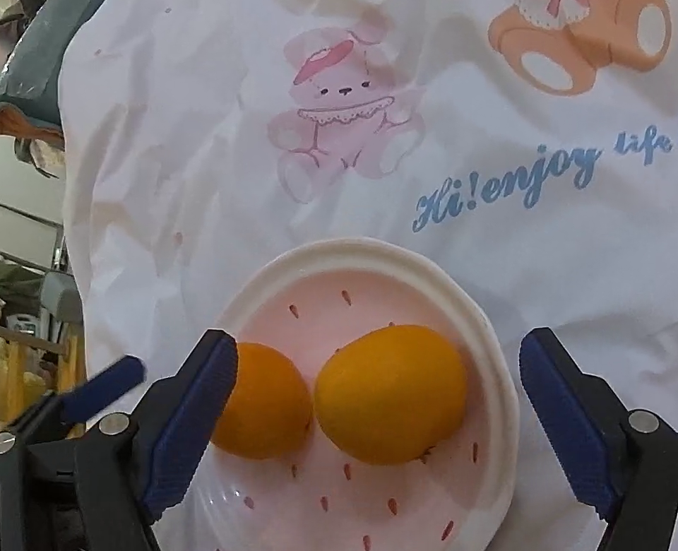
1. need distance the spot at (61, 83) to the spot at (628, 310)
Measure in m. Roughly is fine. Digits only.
0.59
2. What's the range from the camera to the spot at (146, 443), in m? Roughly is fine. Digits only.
0.07
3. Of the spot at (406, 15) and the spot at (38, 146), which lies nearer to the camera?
spot at (406, 15)
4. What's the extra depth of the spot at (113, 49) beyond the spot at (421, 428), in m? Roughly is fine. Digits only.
0.26
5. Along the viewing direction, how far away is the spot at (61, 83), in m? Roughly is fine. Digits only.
0.42
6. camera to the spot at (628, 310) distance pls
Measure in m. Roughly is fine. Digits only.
0.14
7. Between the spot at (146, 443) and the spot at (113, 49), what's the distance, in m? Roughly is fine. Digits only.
0.52
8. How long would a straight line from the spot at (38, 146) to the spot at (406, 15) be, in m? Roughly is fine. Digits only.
0.82
